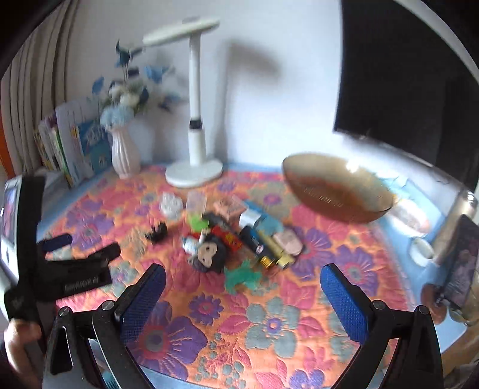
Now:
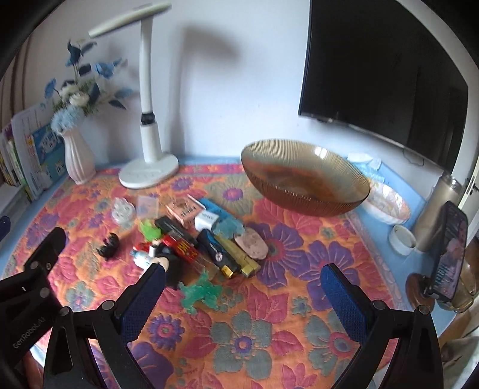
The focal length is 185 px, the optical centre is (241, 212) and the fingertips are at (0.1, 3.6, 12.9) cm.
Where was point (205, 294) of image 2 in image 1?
[246, 278]
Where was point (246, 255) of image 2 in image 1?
[283, 250]
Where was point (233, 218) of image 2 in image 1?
[273, 219]
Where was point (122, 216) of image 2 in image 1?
[170, 208]
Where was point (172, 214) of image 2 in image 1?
[218, 211]
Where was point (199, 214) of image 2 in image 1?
[242, 213]
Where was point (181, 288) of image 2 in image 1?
[225, 272]
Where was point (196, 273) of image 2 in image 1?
[238, 260]
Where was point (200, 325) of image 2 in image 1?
[238, 305]
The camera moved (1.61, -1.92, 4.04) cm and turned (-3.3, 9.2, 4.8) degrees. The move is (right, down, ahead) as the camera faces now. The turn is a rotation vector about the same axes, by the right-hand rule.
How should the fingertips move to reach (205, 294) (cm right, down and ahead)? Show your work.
Match in image 1: (246, 278)
Lens distortion: too large to triangulate
Depth ≈ 18.7 cm
Right of the camera ≈ -4.0 cm
Down from the camera ≈ 9.0 cm
From the fingertips = (right, down, depth) - fingertips = (-4.0, 9.0, 18.7) - (0.1, 3.6, 12.9) = (-4.1, 5.4, 5.8) cm
If I closed now, would that point be between the fingertips? no
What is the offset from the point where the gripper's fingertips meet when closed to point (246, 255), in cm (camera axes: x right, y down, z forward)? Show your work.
Match in image 1: (283, 250)
Lens distortion: small
With the camera's turn undone = (283, 250) rotated by (3.3, -9.2, -4.8) degrees = (255, 236)
Parallax in y = 236 - 255 = -19 px
Pixels from centre = 236 - 212 = 24 px
Depth = (focal length × move down - pixels from centre × move ahead) / parallax = (185 × (-1.92) - 24 × 4.04) / (-19) = (-355.2 - 96.96) / (-19) = -452.16 / (-19) = 23.8 cm
Right of the camera ≈ 0.7 cm
Down from the camera ≈ 5.7 cm
From the fingertips = (right, down, depth) - fingertips = (0.7, 5.7, 23.8) - (0.1, 3.6, 12.9) = (0.6, 2.1, 10.9) cm
If I closed now, would that point be between the fingertips? no
